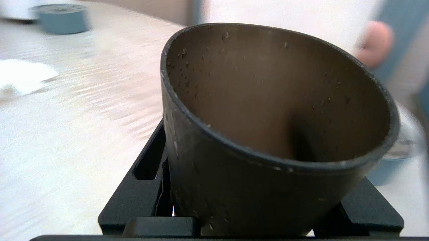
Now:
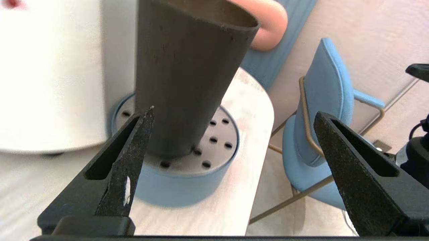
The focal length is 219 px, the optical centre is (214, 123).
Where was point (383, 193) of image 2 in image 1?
on the gripper
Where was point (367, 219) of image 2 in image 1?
on the gripper
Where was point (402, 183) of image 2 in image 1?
on the gripper
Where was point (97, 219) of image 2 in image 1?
on the gripper
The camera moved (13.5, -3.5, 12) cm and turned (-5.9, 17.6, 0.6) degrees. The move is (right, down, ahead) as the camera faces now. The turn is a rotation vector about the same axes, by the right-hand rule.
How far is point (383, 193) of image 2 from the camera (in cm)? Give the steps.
Match in image 1: it moves with the camera, so can't triangulate
Depth ≈ 7.4 cm
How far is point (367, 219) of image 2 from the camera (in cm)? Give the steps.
Match in image 1: it moves with the camera, so can't triangulate
Depth ≈ 8.2 cm
